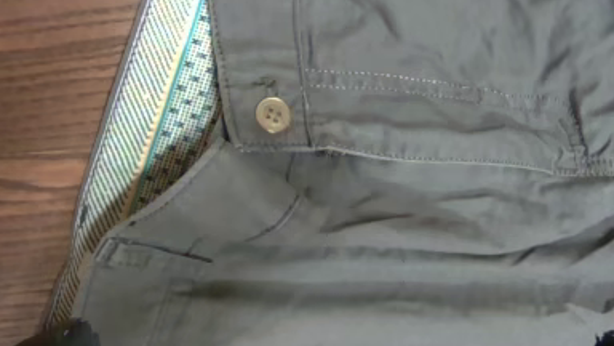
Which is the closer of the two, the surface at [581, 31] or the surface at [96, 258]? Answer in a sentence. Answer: Comparing the surface at [581, 31] and the surface at [96, 258], the smaller distance from the camera belongs to the surface at [96, 258].
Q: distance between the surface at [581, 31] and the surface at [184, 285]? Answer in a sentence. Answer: A straight line from the surface at [581, 31] to the surface at [184, 285] would be 23.8 cm long.
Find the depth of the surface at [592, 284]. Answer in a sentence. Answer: In this image, the depth of the surface at [592, 284] is roughly 29.8 cm.
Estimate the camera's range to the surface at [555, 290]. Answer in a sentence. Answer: The estimated depth of the surface at [555, 290] from the camera is 29.3 cm.
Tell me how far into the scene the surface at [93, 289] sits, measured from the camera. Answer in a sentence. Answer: From the look of it, the surface at [93, 289] is 22.4 cm from the camera.
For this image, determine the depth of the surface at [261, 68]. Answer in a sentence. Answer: The camera's distance to the surface at [261, 68] comes out to 22.9 cm.
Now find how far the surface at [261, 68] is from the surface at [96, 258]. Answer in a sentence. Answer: The Euclidean distance from the surface at [96, 258] to the surface at [261, 68] measures 10.5 cm.
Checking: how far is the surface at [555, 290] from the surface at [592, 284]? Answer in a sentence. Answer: Taking depth into account, the surface at [555, 290] and the surface at [592, 284] are 2.6 cm apart.
